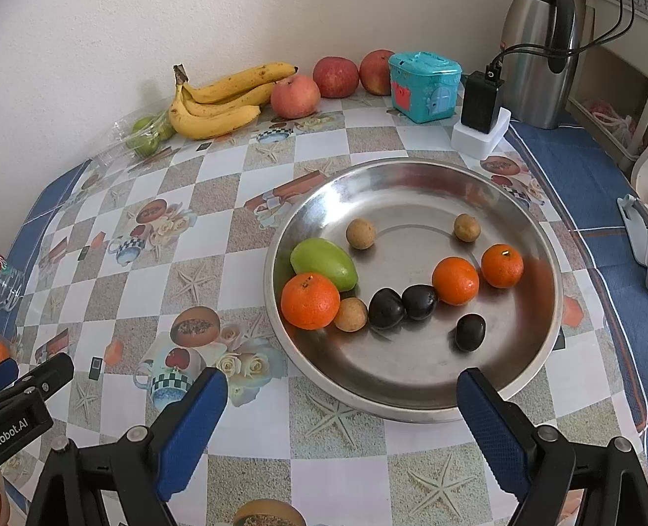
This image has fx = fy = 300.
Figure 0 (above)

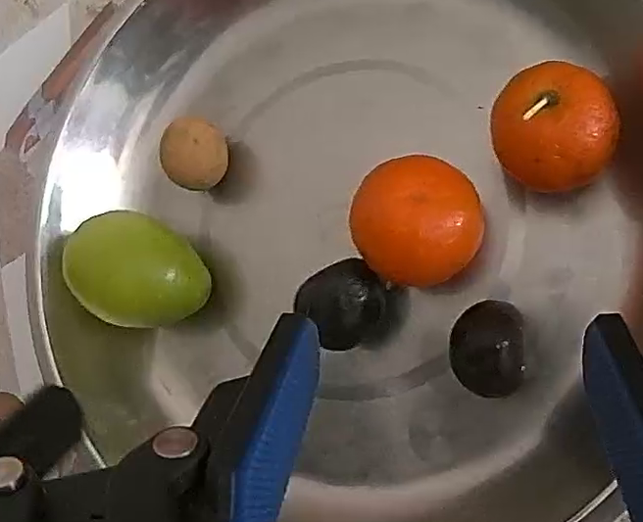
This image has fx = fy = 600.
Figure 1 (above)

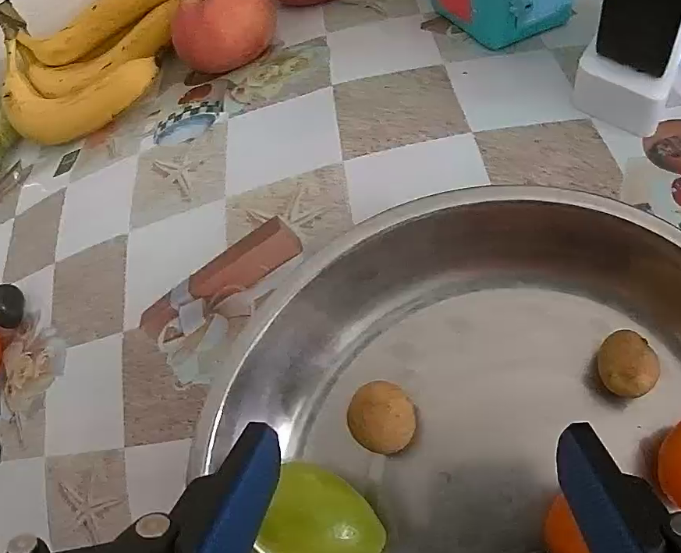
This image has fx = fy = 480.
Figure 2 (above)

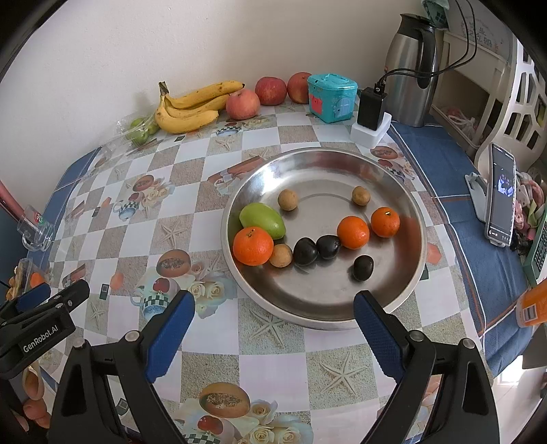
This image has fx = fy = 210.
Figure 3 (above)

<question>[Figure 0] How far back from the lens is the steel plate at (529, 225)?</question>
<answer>8.6 inches.</answer>
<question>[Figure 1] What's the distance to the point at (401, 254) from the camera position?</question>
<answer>6.3 inches.</answer>
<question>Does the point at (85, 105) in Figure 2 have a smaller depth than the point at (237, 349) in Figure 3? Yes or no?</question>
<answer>No.</answer>
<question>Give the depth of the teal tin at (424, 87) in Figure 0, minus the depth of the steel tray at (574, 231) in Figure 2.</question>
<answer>5.9 inches.</answer>
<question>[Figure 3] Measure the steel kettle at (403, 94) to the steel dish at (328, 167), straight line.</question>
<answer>11.8 inches.</answer>
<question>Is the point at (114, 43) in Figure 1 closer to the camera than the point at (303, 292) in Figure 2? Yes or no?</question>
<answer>No.</answer>
